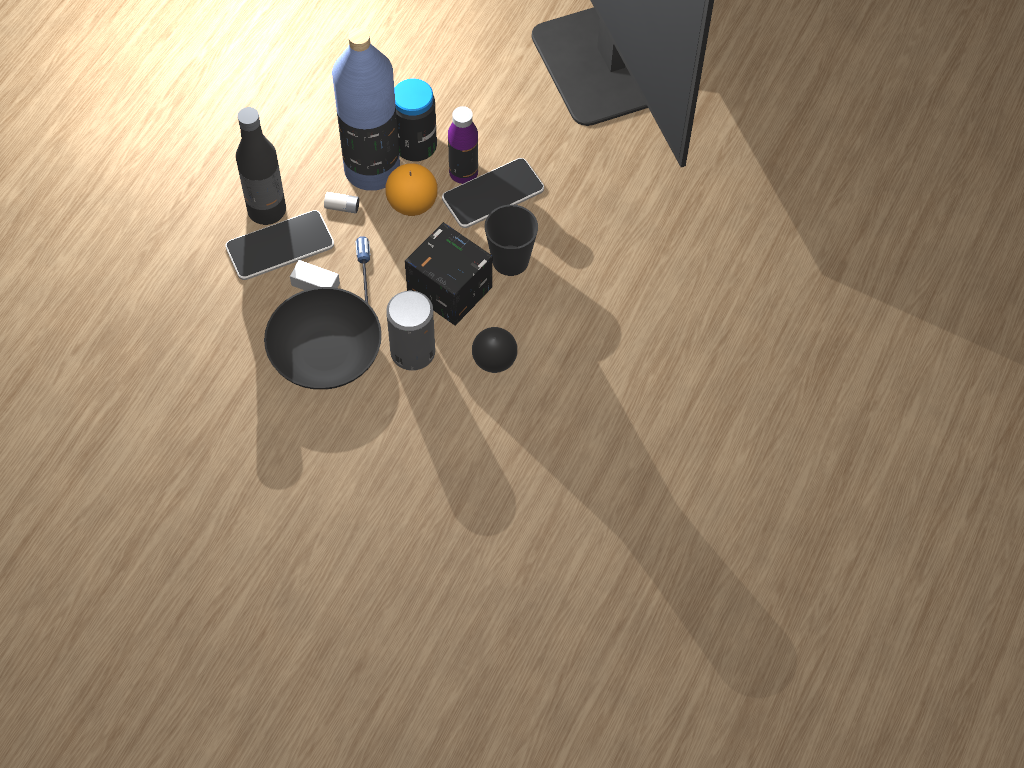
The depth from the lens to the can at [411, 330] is 2.37 metres.
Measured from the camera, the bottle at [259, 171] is 2.47 metres away.
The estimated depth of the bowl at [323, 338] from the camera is 2.49 metres.
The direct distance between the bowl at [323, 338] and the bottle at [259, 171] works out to 0.26 metres.
